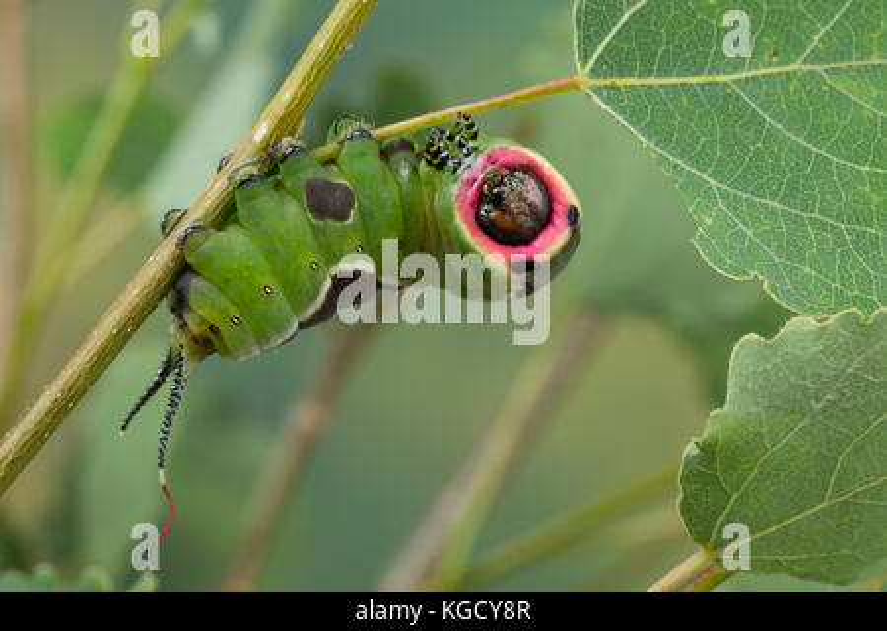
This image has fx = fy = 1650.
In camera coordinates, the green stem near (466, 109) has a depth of 0.169 m.
